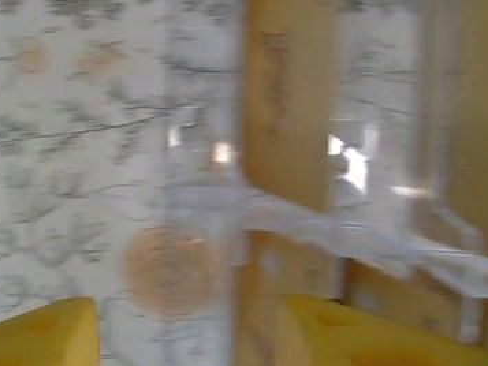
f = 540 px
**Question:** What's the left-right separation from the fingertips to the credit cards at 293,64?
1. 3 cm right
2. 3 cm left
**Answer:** 1. 3 cm right

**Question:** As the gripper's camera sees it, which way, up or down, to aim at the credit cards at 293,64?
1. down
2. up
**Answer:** 2. up

